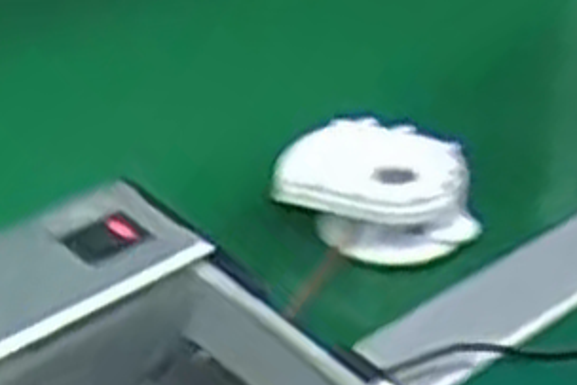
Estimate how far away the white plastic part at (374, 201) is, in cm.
63.6
